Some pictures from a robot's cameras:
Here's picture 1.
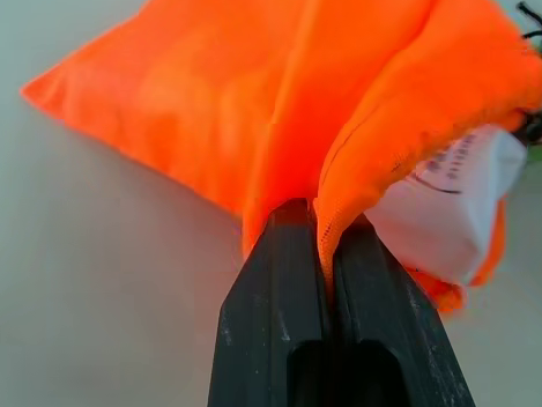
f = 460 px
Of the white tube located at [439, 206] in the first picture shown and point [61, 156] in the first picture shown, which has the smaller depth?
The white tube located at [439, 206] in the first picture shown is the nearer one.
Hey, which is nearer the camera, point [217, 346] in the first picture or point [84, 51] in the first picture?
It looks like point [217, 346] in the first picture is nearer.
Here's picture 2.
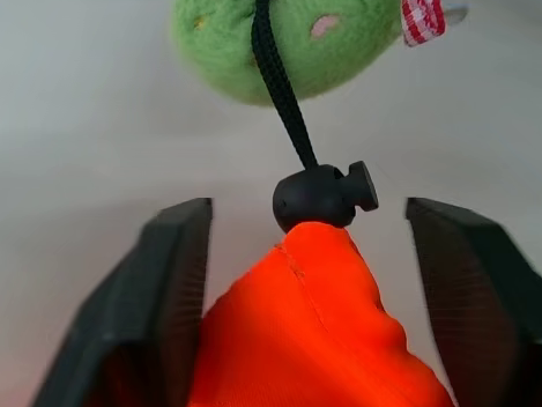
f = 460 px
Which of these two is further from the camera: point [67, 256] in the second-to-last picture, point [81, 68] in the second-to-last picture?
That would be point [81, 68] in the second-to-last picture.
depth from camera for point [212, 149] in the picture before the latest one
Roughly 13.5cm.
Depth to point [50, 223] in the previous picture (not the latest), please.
13.4cm, roughly.
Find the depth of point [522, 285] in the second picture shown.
I'd say 6.9cm.
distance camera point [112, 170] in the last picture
About 13.6cm from the camera.
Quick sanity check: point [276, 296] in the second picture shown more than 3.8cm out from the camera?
yep
